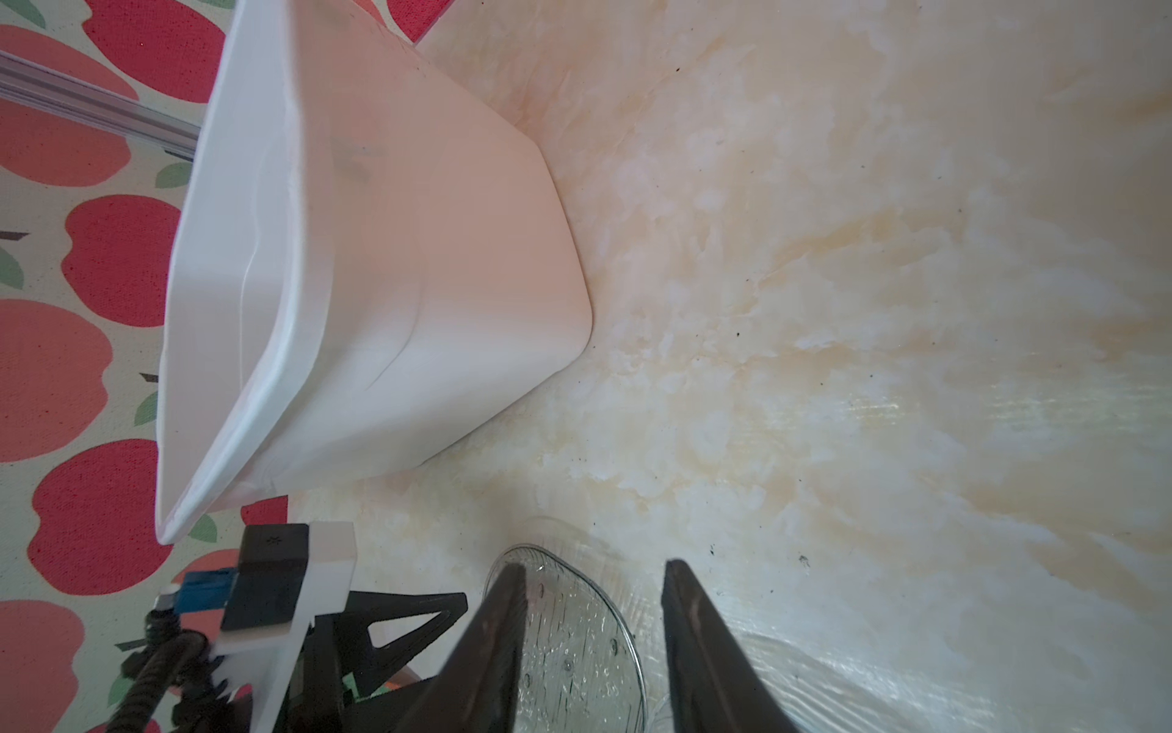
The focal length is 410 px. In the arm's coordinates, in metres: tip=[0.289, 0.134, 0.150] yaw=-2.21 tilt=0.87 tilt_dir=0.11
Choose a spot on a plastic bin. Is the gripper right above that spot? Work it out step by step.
Plastic bin: pixel (376, 288)
Where the gripper would land: (767, 499)
Gap right in the image ≈ -0.097 m
Gap up in the image ≈ 0.081 m
Image right, in the arm's axes = (cos(yaw), sin(yaw)) = (cos(-2.21), sin(-2.21)) = (-0.597, -0.803)
Image up, in the arm's axes = (-sin(yaw), cos(yaw)) = (0.803, -0.597)
Move = gap right × image right + gap up × image up = -0.097 × (-0.597, -0.803) + 0.081 × (0.803, -0.597) = (0.123, 0.030) m
Target = tip + move = (0.289, 0.134) + (0.123, 0.030) = (0.412, 0.164) m
Length of the move = √(0.123² + 0.030²) = 0.127 m
Lined up (within 0.02 m)? 0.127 ≥ 0.02, so no
